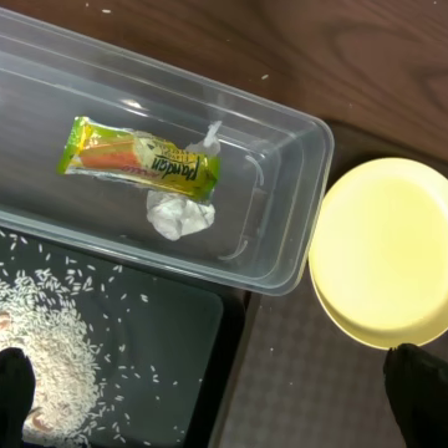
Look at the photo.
required lateral move for the white tissue at (179, 217): Left.
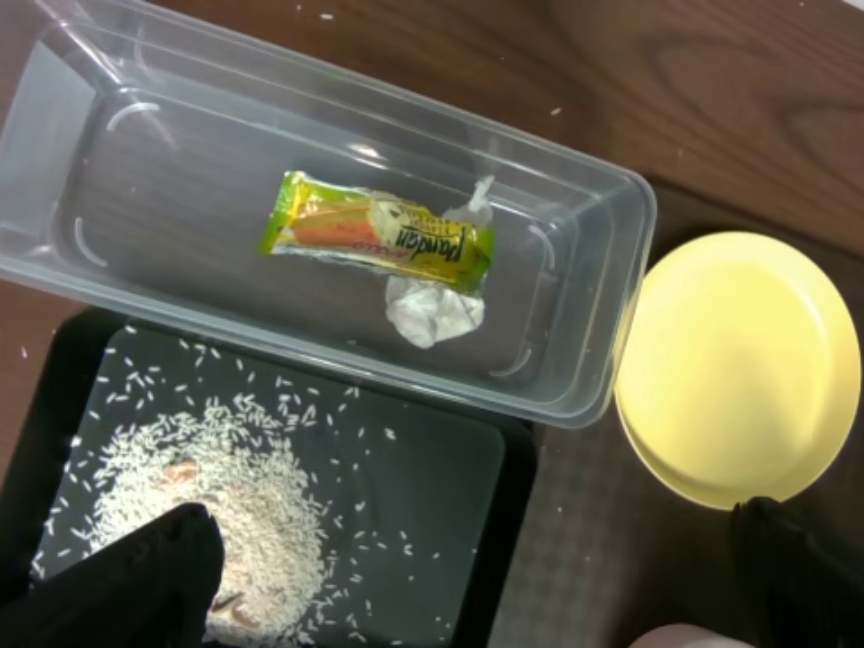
required lateral move for the snack wrapper: Left.
